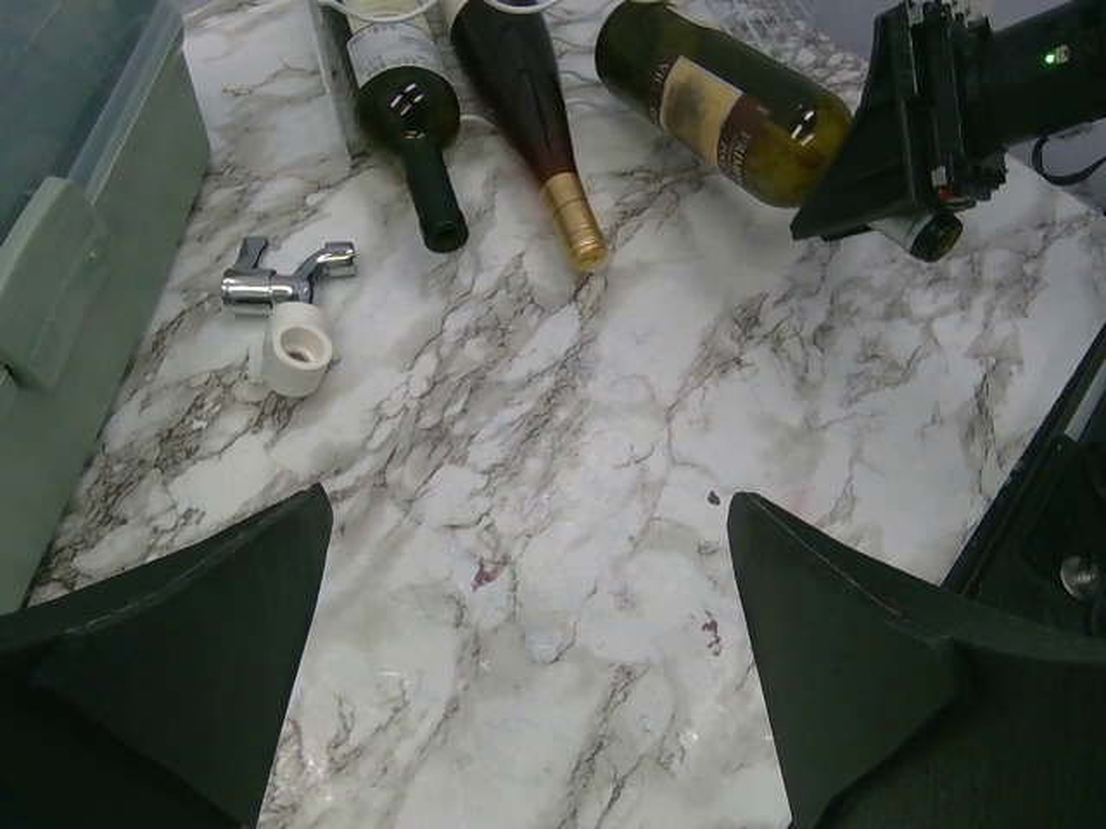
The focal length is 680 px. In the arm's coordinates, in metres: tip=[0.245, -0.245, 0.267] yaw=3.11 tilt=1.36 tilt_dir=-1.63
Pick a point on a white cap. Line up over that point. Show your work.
White cap: at (298, 353)
Spot straight below the gripper: (499, 668)
Offset right in the image ≈ -0.126 m
Offset up in the image ≈ 0.169 m
Image right, in the arm's axes = (cos(yaw), sin(yaw)) = (cos(3.11), sin(3.11)) = (-1.000, 0.032)
Image up, in the arm's axes = (-sin(yaw), cos(yaw)) = (-0.032, -1.000)
Move = offset right * image right + offset up * image up = -0.126 * (-1.000, 0.032) + 0.169 * (-0.032, -1.000) = (0.121, -0.173) m
New position = tip + move = (0.245, -0.245) + (0.121, -0.173) = (0.366, -0.418) m
Length of the move = sqrt(0.121^2 + (-0.173)^2) = 0.211 m
Lined up to begin with (within 0.02 m)? 0.211 >= 0.02, so no
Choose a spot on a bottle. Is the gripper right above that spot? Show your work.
Bottle: at (405, 104)
Spot straight below the gripper: (499, 668)
Offset right in the image ≈ -0.078 m
Offset up in the image ≈ 0.343 m
Image right, in the arm's axes = (cos(yaw), sin(yaw)) = (cos(3.11), sin(3.11)) = (-1.000, 0.032)
Image up, in the arm's axes = (-sin(yaw), cos(yaw)) = (-0.032, -1.000)
Move = offset right * image right + offset up * image up = -0.078 * (-1.000, 0.032) + 0.343 * (-0.032, -1.000) = (0.067, -0.345) m
New position = tip + move = (0.245, -0.245) + (0.067, -0.345) = (0.312, -0.590) m
Length of the move = sqrt(0.067^2 + (-0.345)^2) = 0.351 m
Lined up (within 0.02 m)? 0.351 >= 0.02, so no
